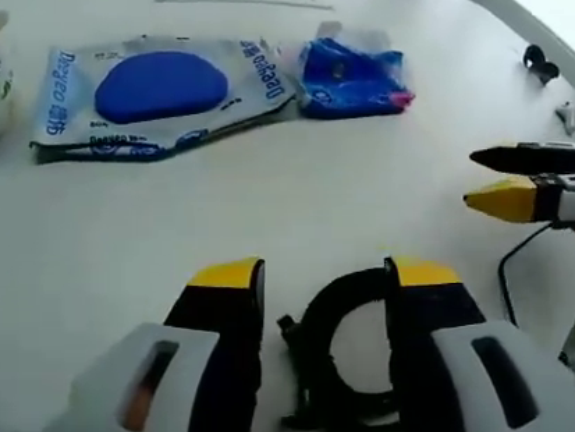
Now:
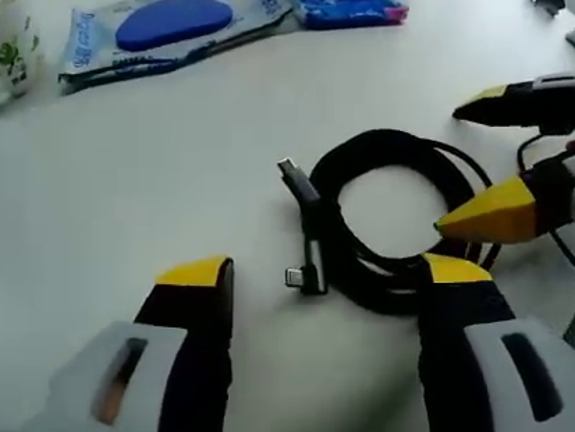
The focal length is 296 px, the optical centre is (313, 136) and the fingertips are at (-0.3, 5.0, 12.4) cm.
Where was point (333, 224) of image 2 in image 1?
[325, 370]
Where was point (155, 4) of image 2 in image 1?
[143, 58]
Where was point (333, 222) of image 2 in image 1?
[325, 368]
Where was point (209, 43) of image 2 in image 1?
[200, 132]
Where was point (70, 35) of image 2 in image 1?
[45, 83]
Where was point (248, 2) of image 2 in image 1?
[246, 70]
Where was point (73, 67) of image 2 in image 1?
[45, 134]
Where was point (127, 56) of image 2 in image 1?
[106, 132]
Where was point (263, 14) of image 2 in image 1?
[263, 97]
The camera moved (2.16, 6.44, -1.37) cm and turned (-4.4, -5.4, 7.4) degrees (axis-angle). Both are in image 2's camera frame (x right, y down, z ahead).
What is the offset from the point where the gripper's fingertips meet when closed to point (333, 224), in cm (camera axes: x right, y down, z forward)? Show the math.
Same point in image 1: (325, 370)
Lens distortion: too large to triangulate
Estimated depth ≈ 13.1 cm
Right of the camera = (x - centre x) × depth / focal length = (333 - 313) × 13.1 / 296 = 0.9 cm
Down from the camera = (y - centre y) × depth / focal length = (224 - 136) × 13.1 / 296 = 3.9 cm
Offset = (right, down, depth) - fingertips = (0.9, 3.9, 13.1) - (-0.3, 5.0, 12.4) = (1.2, -1.1, 0.7) cm
Is that point where the fingertips would close? maybe
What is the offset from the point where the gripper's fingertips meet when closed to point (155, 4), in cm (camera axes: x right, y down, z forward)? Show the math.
Same point in image 1: (143, 58)
Lens distortion: too large to triangulate
Estimated depth ≈ 24.3 cm
Right of the camera ≈ -15.8 cm
Down from the camera ≈ -13.1 cm
Offset = (right, down, depth) - fingertips = (-15.8, -13.1, 24.3) - (-0.3, 5.0, 12.4) = (-15.5, -18.1, 11.9) cm
Is that point where the fingertips would close? no
